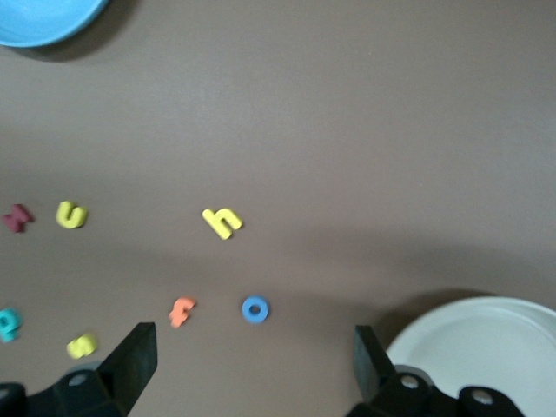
- end effector line-up move for the plate near (x=495, y=342): Right 204 mm / down 74 mm
- the plate near (x=495, y=342) depth: 297 mm
